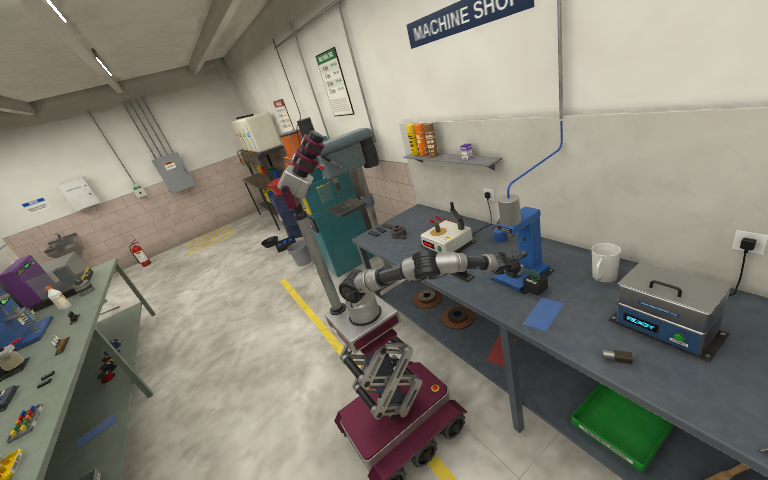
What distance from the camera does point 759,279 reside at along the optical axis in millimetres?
1235

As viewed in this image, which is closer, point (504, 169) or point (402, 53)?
point (504, 169)

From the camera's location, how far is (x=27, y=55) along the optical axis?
3.025 m

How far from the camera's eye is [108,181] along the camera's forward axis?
5.726m

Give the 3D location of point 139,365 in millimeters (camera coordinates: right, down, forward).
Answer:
(-2514, 1290, 3400)

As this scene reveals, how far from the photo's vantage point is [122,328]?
368.8 centimetres

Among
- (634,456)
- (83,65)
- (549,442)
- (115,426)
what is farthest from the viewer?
(83,65)

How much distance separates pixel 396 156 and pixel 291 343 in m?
1.961

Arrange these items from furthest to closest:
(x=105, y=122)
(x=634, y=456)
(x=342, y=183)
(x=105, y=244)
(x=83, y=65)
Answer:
(x=105, y=244)
(x=105, y=122)
(x=83, y=65)
(x=342, y=183)
(x=634, y=456)

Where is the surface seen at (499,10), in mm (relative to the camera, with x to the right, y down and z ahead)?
(556, -1106, 1593)

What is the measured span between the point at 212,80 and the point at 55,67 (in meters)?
2.761

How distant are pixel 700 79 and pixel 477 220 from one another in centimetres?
136.4

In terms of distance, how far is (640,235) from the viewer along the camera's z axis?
151.1cm

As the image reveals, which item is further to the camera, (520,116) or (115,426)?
(115,426)

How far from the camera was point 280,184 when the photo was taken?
1370mm

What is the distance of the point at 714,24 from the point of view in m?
1.058

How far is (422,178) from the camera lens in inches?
106.24

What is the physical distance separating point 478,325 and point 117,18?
385.9 cm

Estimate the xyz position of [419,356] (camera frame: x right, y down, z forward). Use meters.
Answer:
(0.273, 0.896, 2.542)

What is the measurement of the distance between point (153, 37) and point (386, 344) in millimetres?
4248

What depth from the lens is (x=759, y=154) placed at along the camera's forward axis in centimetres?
108.7

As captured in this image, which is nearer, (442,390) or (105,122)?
(442,390)

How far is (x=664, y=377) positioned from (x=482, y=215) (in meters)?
1.395
